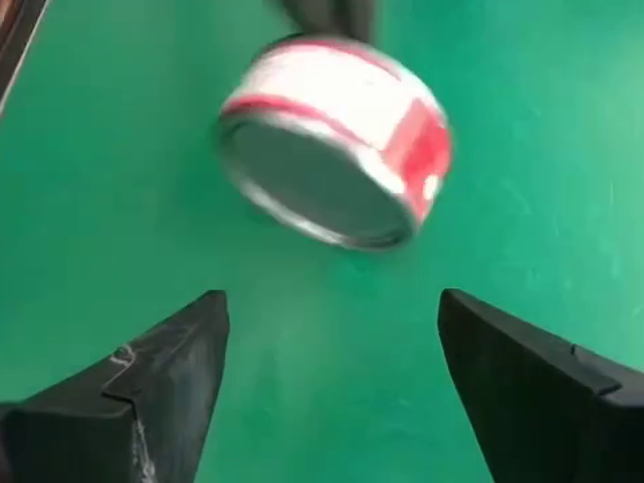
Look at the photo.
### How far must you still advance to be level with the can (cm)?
3.3

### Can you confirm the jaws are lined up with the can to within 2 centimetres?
nope

